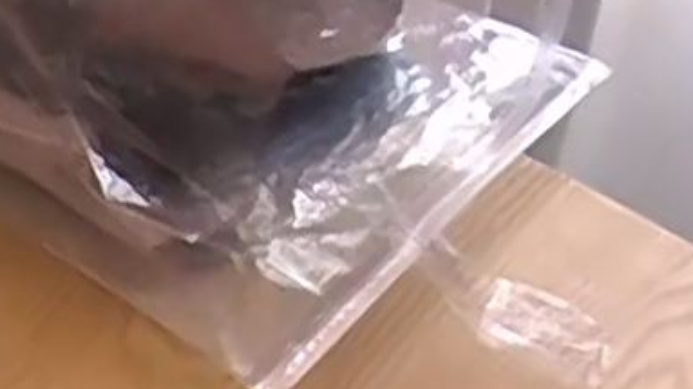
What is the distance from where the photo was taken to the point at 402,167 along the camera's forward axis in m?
0.533

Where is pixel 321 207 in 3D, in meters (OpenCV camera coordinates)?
(-0.011, 0.005, 0.505)

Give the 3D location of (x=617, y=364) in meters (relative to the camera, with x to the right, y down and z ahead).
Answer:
(0.122, 0.076, 0.533)

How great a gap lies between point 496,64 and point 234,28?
6.61 inches

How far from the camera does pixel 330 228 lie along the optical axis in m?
0.517

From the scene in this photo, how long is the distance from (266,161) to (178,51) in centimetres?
6.6

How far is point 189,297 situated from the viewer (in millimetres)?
499

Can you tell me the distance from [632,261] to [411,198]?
0.426 ft

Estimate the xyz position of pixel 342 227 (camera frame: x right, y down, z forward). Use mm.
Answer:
(-2, 14, 518)

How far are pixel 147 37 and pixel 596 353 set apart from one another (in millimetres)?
247

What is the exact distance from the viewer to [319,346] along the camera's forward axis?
47.9 cm

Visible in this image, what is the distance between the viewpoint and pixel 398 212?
0.536 m

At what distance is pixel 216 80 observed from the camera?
0.496m

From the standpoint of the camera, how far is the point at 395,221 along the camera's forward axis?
0.535 m

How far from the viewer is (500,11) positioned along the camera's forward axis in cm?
102.9

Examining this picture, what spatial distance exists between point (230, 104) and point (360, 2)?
95 mm

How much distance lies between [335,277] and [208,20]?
128 mm

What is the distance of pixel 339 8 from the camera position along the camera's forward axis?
542 mm
